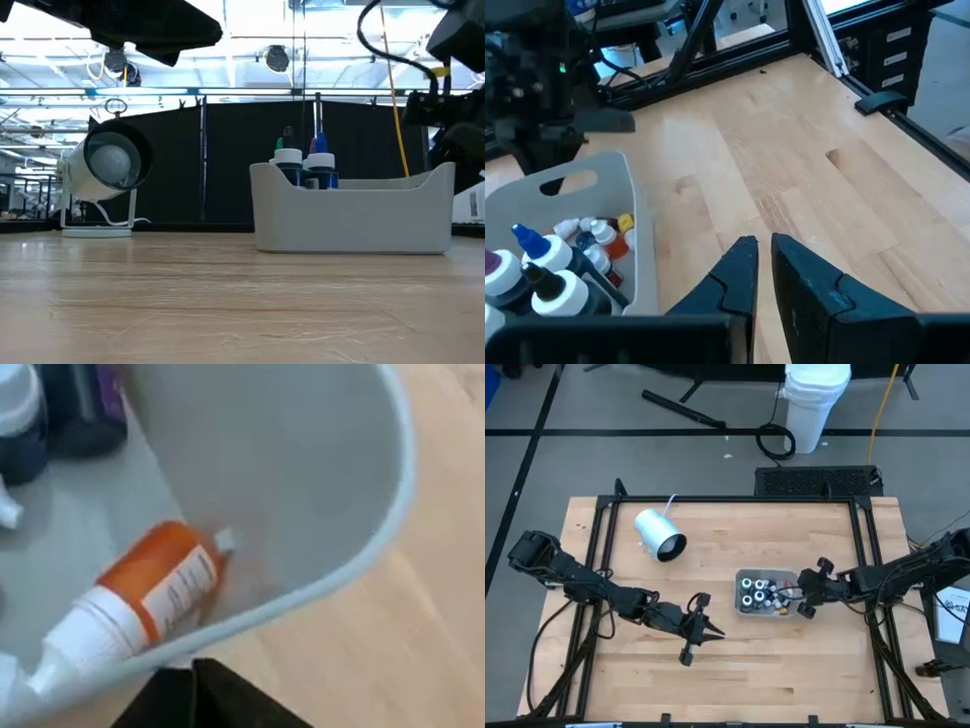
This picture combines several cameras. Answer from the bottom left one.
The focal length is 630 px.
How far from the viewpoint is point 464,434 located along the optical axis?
0.195 metres

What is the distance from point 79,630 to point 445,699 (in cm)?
9.5

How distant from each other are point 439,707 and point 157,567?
0.266 ft

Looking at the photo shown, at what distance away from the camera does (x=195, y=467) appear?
0.144 m

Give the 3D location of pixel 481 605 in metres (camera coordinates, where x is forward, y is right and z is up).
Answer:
(0.176, 0.061, -0.016)

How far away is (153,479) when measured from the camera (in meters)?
0.156

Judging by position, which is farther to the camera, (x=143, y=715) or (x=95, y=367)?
(x=95, y=367)

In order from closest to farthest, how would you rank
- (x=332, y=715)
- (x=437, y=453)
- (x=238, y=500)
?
(x=238, y=500) < (x=332, y=715) < (x=437, y=453)

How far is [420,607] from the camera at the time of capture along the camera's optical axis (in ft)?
0.563

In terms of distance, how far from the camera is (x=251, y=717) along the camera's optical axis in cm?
8.2

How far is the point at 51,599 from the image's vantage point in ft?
0.455

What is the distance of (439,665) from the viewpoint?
0.549 feet

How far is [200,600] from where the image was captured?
0.137 metres

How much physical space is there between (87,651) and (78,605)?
0.035 feet

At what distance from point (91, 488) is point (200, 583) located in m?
0.040

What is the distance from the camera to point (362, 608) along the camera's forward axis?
16.8 centimetres

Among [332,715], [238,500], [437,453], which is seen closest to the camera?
[238,500]

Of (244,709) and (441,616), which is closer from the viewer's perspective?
(244,709)

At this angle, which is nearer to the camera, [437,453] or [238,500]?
[238,500]

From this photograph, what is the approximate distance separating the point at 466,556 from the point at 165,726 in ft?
0.412

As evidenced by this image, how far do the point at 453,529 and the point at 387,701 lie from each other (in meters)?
0.052

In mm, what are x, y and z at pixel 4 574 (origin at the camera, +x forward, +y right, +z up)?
(139, -55, -6)

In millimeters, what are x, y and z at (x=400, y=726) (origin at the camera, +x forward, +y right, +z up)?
(159, 37, -44)
